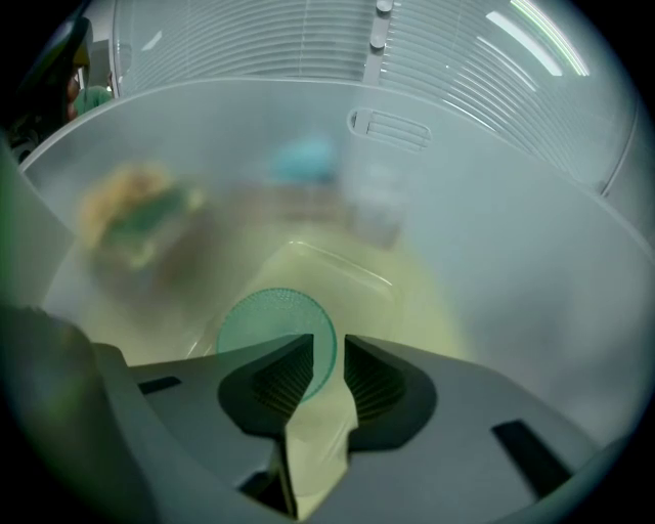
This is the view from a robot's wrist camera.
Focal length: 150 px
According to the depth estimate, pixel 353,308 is 10.4 in from the camera.
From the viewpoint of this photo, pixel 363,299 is 10.6 in away.
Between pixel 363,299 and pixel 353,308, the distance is 1.0 in.
